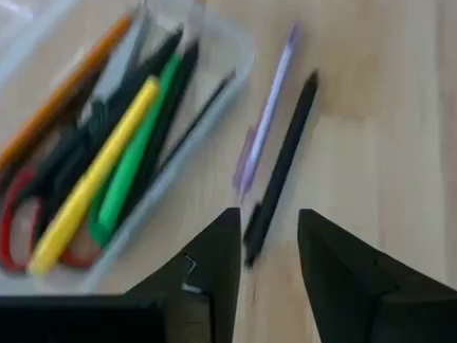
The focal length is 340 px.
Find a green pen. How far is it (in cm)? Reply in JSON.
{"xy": [141, 143], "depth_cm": 23.2}
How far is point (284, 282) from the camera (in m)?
0.232
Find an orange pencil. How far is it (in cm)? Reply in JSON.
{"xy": [46, 107], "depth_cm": 24.1}
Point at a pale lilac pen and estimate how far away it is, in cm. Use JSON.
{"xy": [266, 112], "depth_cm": 25.3}
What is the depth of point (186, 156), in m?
0.245
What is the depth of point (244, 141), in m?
0.250
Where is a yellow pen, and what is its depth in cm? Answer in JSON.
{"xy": [98, 176], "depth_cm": 22.0}
